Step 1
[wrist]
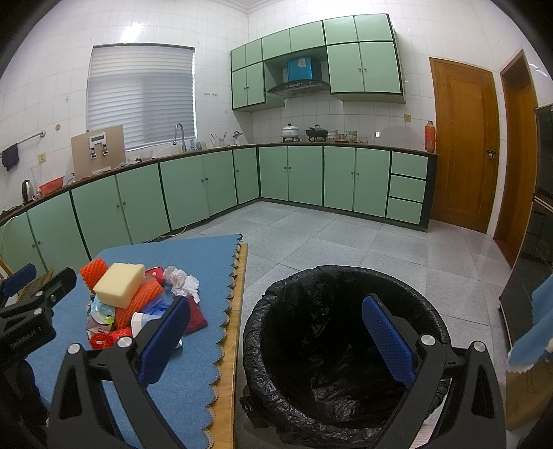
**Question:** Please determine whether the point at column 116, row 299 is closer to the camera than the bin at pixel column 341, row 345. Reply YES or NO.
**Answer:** YES.

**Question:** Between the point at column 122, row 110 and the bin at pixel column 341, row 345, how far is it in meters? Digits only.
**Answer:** 2.68

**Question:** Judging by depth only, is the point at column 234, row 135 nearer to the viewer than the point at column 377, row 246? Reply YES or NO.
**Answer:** NO.

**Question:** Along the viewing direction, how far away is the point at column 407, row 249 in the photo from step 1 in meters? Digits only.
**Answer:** 1.50

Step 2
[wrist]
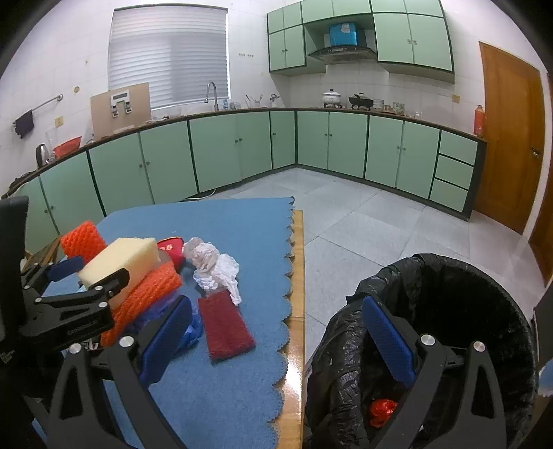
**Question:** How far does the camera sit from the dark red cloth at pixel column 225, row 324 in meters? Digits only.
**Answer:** 0.20

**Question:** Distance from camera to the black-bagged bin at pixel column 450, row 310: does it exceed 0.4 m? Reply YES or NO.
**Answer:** NO.

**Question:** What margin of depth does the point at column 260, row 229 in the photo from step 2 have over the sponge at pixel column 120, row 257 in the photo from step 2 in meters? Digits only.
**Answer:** 0.19

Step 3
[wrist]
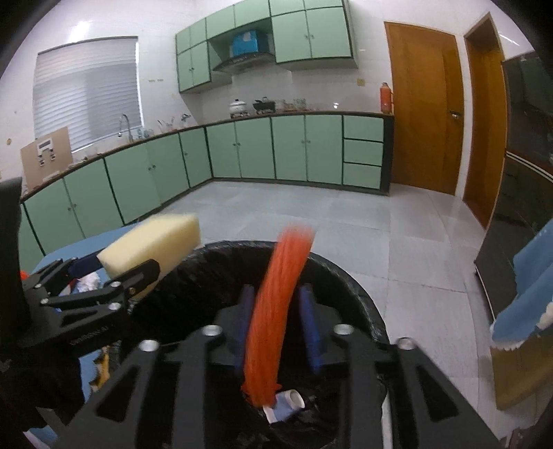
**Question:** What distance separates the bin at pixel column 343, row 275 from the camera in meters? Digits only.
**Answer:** 0.28

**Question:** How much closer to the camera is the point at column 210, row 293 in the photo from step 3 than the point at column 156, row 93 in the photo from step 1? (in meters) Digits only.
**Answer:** 1.46

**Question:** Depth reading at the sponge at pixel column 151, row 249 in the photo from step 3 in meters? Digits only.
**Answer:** 0.15

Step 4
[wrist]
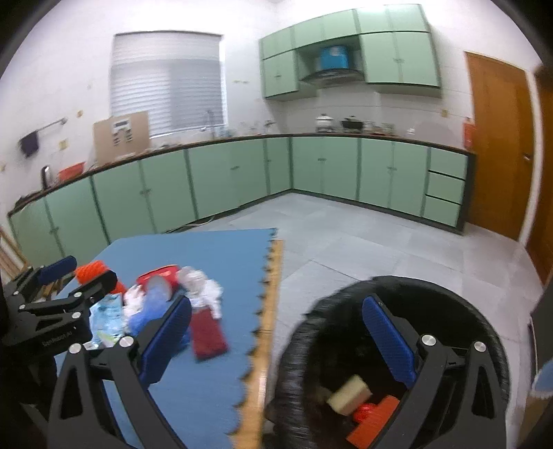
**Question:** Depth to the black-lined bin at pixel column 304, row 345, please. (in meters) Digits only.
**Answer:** 0.22

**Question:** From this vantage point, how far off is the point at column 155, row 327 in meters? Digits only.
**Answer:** 0.08

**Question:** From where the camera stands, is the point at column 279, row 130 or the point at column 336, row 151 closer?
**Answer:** point at column 336, row 151

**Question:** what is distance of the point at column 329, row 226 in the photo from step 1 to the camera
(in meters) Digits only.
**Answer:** 2.00

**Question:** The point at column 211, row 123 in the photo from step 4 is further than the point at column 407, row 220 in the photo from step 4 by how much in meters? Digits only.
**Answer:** 0.36

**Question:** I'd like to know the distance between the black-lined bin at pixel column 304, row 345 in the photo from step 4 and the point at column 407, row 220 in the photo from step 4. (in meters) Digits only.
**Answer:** 2.03

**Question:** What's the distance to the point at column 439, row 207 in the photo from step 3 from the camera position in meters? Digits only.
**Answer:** 1.59

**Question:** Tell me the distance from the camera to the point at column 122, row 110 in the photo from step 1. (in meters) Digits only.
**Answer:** 1.54

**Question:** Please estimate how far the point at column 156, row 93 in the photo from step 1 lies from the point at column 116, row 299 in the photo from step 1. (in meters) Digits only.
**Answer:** 2.61

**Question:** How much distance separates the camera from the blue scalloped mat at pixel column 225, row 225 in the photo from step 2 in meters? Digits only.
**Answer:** 0.40

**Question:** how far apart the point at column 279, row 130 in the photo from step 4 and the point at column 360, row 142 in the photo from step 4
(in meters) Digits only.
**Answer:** 1.54

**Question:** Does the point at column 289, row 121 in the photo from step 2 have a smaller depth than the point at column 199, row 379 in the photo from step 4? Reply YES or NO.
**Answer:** NO.

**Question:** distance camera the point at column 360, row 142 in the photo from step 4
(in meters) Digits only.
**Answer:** 1.90

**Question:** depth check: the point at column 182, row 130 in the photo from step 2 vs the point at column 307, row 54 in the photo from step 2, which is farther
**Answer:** point at column 307, row 54 in the photo from step 2

